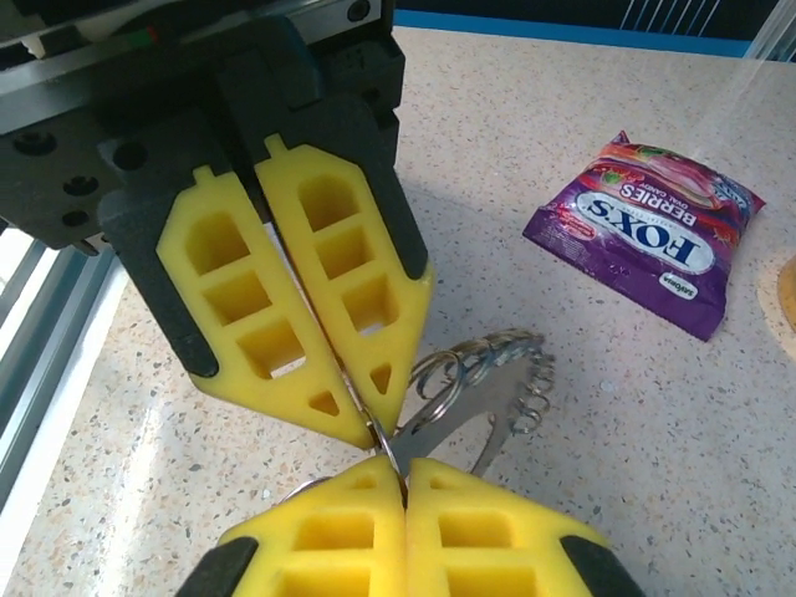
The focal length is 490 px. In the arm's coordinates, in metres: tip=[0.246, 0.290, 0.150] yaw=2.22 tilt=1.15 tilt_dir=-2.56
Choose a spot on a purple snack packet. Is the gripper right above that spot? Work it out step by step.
Purple snack packet: pixel (647, 238)
Going straight down, the gripper lands: below the image
Gap right in the image ≈ 0.181 m
Gap up in the image ≈ 0.209 m
Image right, in the arm's axes = (cos(yaw), sin(yaw)) = (cos(2.22), sin(2.22)) = (-0.605, 0.797)
Image up, in the arm's axes = (-sin(yaw), cos(yaw)) = (-0.797, -0.605)
Move = gap right × image right + gap up × image up = 0.181 × (-0.605, 0.797) + 0.209 × (-0.797, -0.605) = (-0.276, 0.018) m
New position = tip + move = (0.246, 0.290) + (-0.276, 0.018) = (-0.030, 0.308) m
Length of the move = √((-0.276)² + 0.018²) = 0.277 m
Lined up (within 0.02 m)? 0.277 ≥ 0.02, so no
